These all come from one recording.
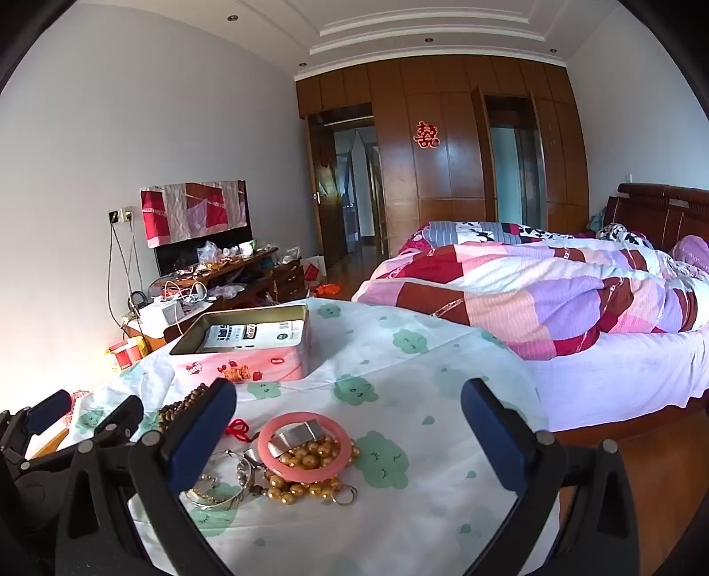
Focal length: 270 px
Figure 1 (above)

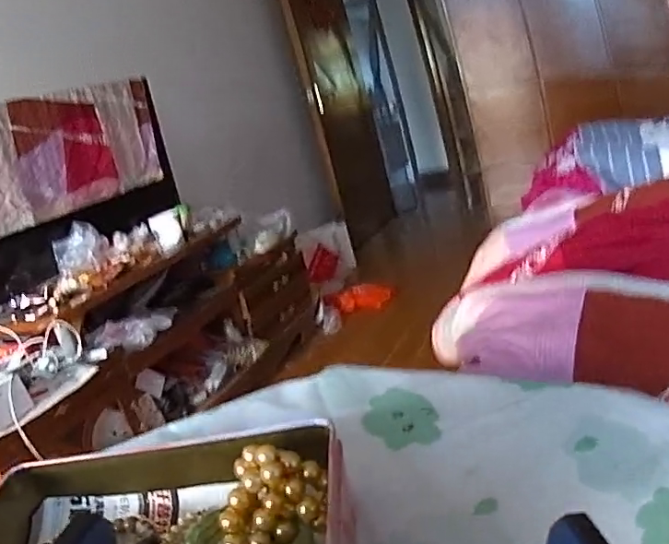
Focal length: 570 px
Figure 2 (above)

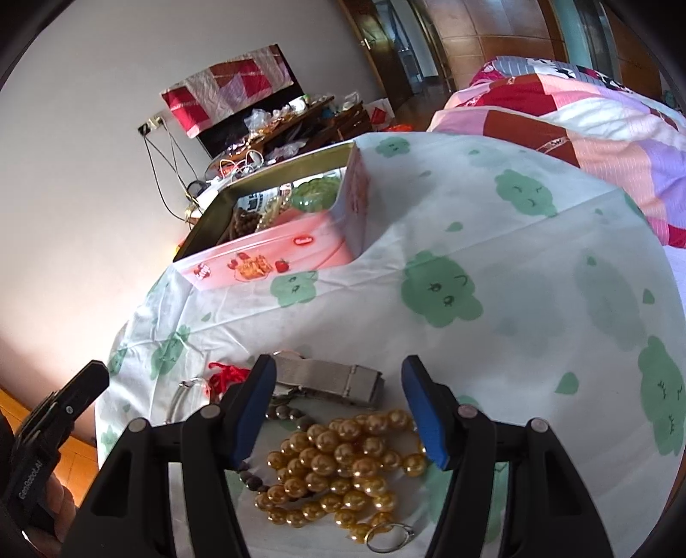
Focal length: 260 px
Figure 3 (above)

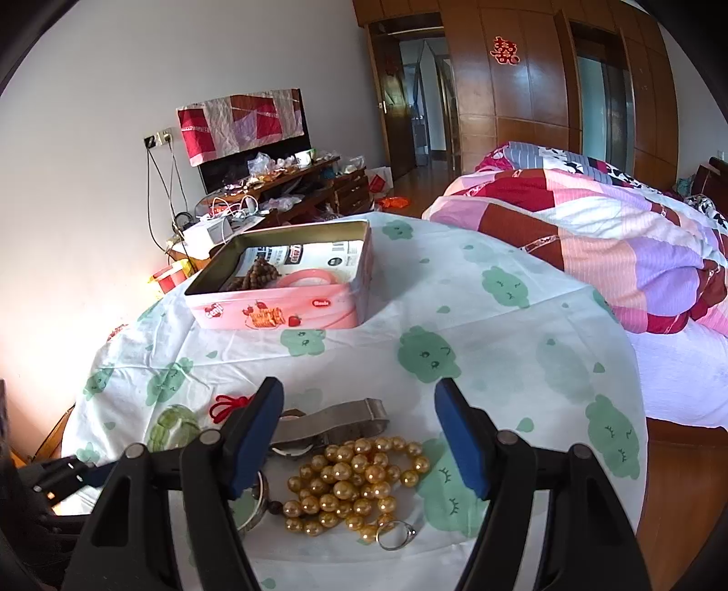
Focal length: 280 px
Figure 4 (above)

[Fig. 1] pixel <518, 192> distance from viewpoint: 10 ft
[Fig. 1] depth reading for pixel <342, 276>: 10 ft
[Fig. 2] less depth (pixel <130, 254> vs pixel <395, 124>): pixel <130, 254>
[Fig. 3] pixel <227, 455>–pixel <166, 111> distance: 6 ft
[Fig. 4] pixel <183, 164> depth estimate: 4 ft
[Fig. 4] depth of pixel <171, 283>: 4 ft
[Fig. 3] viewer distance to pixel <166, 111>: 3 ft
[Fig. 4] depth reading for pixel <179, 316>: 1 ft
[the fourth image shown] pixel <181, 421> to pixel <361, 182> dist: 7 ft
